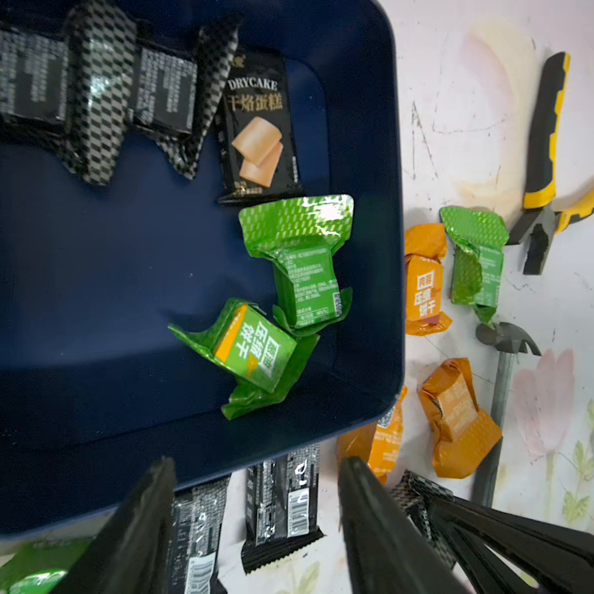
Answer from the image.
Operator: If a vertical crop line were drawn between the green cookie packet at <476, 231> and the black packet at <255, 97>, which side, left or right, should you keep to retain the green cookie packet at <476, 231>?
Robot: Right.
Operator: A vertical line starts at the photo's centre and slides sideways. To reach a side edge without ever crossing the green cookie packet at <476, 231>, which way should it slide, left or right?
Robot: Left.
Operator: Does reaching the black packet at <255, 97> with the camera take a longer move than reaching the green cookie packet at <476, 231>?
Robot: No.
